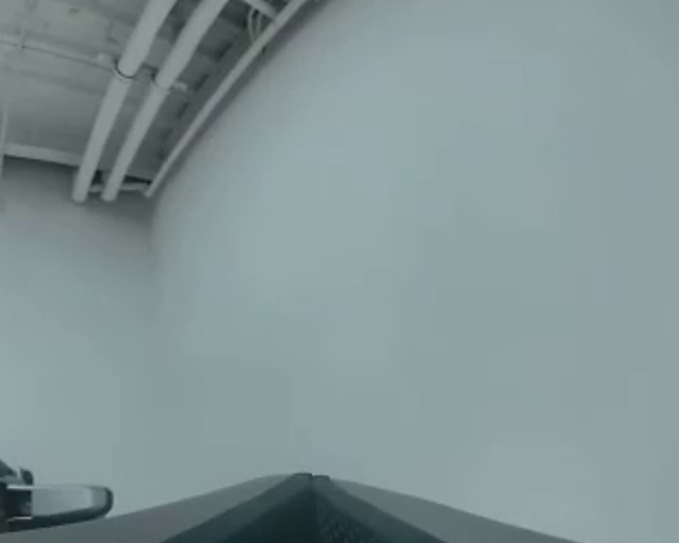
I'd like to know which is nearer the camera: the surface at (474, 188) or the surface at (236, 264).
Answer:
The surface at (474, 188) is nearer.
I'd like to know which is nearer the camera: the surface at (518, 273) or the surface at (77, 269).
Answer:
The surface at (518, 273) is nearer.
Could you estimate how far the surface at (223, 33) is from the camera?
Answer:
It's about 239 cm away.
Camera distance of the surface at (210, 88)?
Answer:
The camera is 258 cm from the surface at (210, 88).
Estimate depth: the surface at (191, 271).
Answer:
The surface at (191, 271) sits about 249 cm away.
